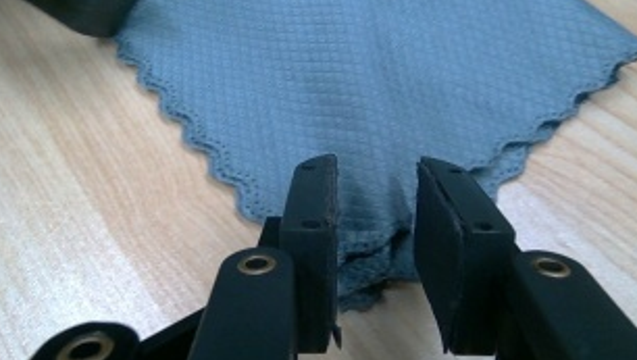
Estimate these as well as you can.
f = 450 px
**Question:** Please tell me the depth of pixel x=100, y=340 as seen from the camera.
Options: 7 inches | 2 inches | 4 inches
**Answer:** 2 inches

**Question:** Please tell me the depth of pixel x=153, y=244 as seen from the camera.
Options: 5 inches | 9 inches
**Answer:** 5 inches

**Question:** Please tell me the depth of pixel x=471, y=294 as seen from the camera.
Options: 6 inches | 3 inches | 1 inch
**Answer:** 3 inches

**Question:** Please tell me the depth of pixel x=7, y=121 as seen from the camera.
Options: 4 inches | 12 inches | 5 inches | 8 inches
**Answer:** 5 inches

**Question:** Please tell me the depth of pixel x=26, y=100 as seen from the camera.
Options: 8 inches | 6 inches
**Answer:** 6 inches

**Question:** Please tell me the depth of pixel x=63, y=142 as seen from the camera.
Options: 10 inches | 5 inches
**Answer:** 5 inches

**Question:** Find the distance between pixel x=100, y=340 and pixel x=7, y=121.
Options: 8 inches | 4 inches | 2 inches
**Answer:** 4 inches

